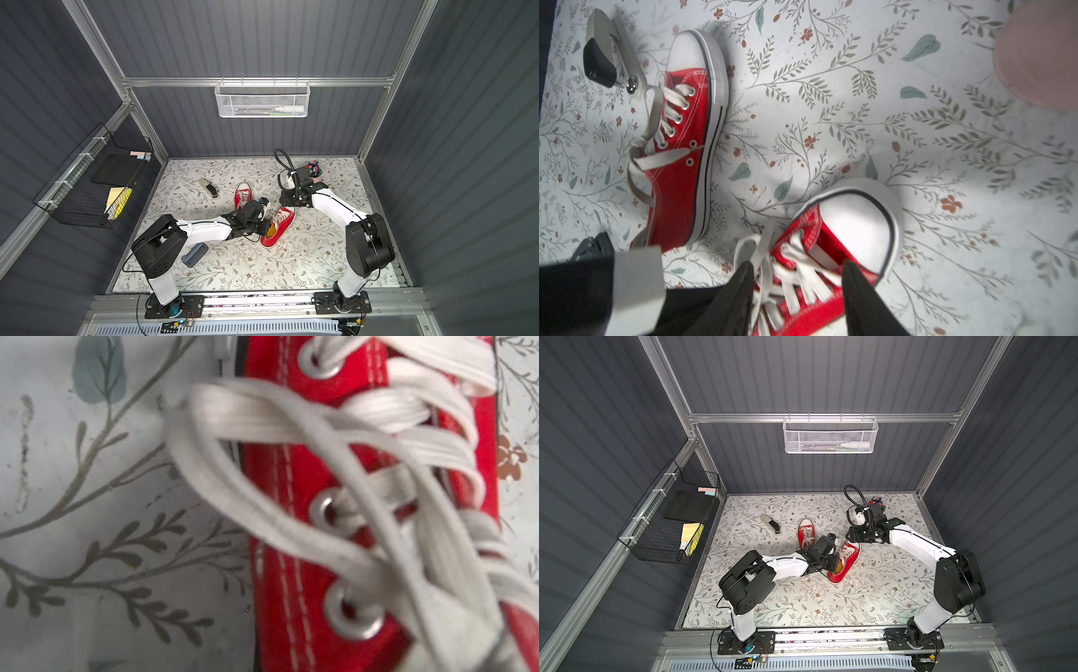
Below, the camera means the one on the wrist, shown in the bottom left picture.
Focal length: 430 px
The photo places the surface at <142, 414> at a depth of 4.9 inches.
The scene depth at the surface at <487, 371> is 4.1 inches.
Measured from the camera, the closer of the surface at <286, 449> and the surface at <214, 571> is the surface at <286, 449>.
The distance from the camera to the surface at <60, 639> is 4.5 inches.
